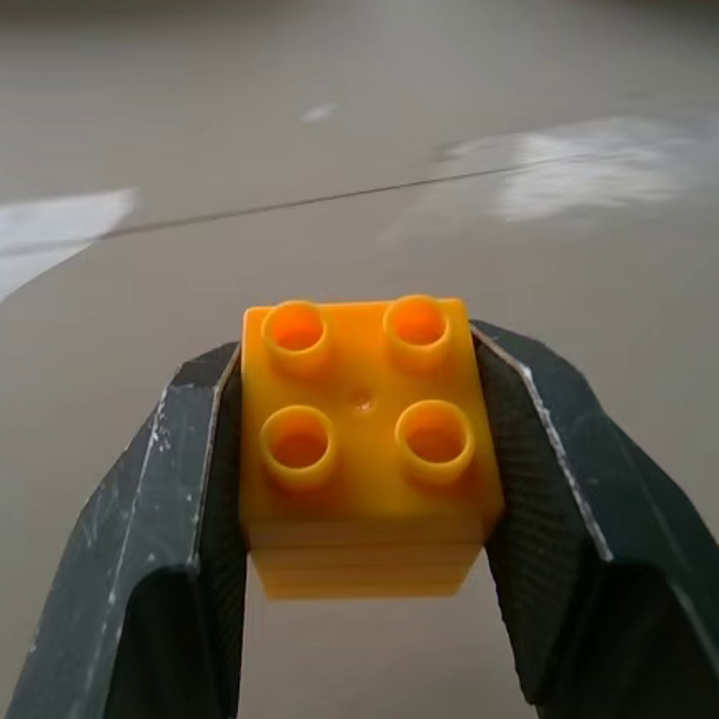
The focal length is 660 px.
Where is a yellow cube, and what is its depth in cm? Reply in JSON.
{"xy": [366, 440], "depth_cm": 8.2}
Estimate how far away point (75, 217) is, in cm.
19.9
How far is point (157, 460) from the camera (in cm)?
6.8
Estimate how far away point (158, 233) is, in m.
0.195
